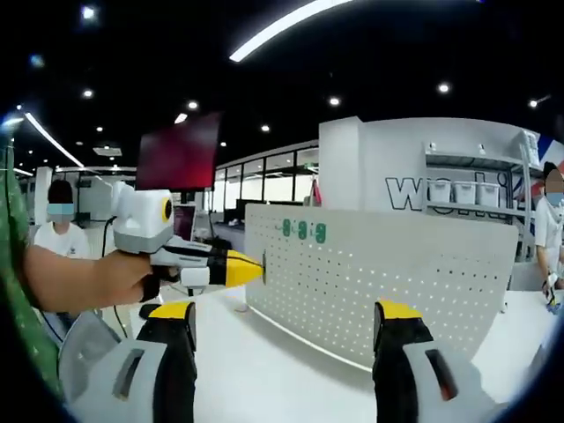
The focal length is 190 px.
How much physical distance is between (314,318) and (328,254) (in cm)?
17.8

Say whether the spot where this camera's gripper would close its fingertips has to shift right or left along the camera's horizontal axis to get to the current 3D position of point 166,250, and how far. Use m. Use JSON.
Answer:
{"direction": "left", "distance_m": 0.155}

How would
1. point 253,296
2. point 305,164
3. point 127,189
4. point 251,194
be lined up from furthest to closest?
point 251,194
point 305,164
point 253,296
point 127,189

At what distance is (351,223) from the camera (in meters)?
0.353

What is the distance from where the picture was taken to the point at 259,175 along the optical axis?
5025mm

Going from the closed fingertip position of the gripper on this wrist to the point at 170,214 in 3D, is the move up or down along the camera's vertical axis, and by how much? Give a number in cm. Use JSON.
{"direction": "up", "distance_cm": 6.0}

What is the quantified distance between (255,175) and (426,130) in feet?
14.307

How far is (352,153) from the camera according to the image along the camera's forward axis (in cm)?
248.9

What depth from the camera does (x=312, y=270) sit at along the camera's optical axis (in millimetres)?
423

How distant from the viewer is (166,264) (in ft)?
0.513

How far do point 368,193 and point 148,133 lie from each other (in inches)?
107.95

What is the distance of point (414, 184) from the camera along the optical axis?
2100 millimetres

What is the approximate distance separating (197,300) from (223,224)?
2496mm

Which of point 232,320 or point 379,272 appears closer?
point 379,272

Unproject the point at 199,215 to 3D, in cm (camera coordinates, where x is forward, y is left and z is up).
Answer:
(545.1, 268.8, 8.8)

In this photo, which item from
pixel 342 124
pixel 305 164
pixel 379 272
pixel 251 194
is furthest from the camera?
pixel 251 194

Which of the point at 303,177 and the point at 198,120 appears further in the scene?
the point at 303,177

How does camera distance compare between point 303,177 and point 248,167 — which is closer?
point 303,177

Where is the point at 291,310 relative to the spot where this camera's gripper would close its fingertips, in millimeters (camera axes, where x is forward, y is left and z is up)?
(346, -6, -201)

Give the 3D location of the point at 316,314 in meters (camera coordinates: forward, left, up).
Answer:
(0.414, -0.079, -0.237)

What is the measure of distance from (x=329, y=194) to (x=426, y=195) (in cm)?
149.6

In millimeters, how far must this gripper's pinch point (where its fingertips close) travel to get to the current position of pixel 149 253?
155

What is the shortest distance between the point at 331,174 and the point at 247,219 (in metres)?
2.394

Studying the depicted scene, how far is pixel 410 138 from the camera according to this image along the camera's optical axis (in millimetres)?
2067

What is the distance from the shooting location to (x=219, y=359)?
0.341 metres

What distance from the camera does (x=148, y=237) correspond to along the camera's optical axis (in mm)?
148

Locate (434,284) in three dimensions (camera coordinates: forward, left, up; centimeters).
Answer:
(23.3, -26.1, -11.5)
